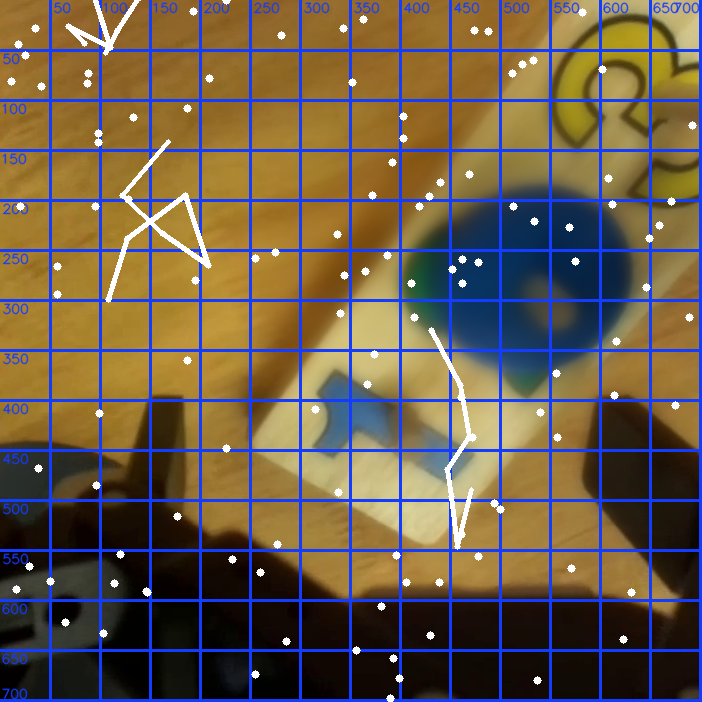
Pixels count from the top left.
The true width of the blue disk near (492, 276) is 3.7 cm.
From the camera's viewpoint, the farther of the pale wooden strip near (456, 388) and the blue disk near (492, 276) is the pale wooden strip.
